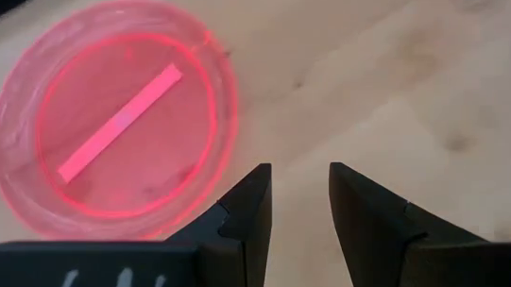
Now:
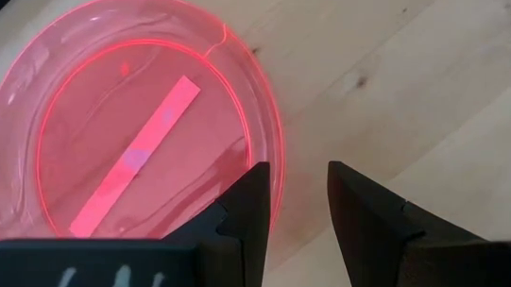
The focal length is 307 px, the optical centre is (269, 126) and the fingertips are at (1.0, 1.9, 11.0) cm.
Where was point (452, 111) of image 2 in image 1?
[353, 110]
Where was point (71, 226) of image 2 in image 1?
[59, 168]
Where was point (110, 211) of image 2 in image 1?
[93, 161]
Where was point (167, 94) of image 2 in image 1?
[157, 76]
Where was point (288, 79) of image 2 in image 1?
[248, 76]
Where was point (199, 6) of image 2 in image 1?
[192, 16]
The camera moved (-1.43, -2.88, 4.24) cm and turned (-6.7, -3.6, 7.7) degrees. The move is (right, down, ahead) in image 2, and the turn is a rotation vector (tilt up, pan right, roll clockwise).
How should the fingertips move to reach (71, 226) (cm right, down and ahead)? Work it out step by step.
Same point in image 1: (59, 168)
Lens distortion: small
Corrected for the turn = (59, 168) rotated by (6.7, 3.6, -7.7) degrees = (93, 156)
Parallax in y = 156 − 226 = -70 px
Pixels from centre = 156 − 126 = 30 px
Depth = (focal length × move down − pixels from centre × move ahead) / parallax = (307 × (-2.88) − 30 × 4.24) / (-70) = (-884.16 − 127.2) / (-70) = -1011.36 / (-70) = 14.4 cm
Right of the camera = (x − centre x) × depth / focal length = (71 − 269) × 14.4 / 307 = -9.3 cm
Down from the camera = (y − centre y) × depth / focal length = (226 − 126) × 14.4 / 307 = 4.7 cm
Offset = (right, down, depth) − fingertips = (-9.3, 4.7, 14.4) − (1.0, 1.9, 11.0) = (-10.3, 2.8, 3.4) cm
If I closed now, would that point be between the fingertips? no
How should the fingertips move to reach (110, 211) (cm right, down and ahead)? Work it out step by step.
Same point in image 1: (93, 161)
Lens distortion: small
Corrected for the turn = (93, 161) rotated by (6.7, 3.6, -7.7) degrees = (123, 145)
Parallax in y = 145 − 211 = -66 px
Pixels from centre = 145 − 126 = 19 px
Depth = (focal length × move down − pixels from centre × move ahead) / parallax = (307 × (-2.88) − 19 × 4.24) / (-66) = (-884.16 − 80.56) / (-66) = -964.72 / (-66) = 14.6 cm
Right of the camera = (x − centre x) × depth / focal length = (110 − 269) × 14.6 / 307 = -7.6 cm
Down from the camera = (y − centre y) × depth / focal length = (211 − 126) × 14.6 / 307 = 4.0 cm
Offset = (right, down, depth) − fingertips = (-7.6, 4.0, 14.6) − (1.0, 1.9, 11.0) = (-8.6, 2.1, 3.6) cm
If I closed now, would that point be between the fingertips? no
